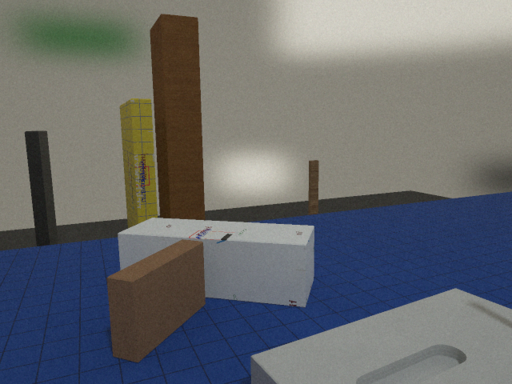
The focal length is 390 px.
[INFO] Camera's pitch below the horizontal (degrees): 9 degrees
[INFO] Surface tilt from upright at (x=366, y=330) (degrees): 90 degrees
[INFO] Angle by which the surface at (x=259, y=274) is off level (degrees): 90 degrees
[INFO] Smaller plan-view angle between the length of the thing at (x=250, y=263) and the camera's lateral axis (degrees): 15 degrees
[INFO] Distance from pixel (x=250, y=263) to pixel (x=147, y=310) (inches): 3.2 inches
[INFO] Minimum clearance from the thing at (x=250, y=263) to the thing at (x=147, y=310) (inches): 0.3 inches
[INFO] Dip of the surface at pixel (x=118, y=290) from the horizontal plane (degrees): 90 degrees
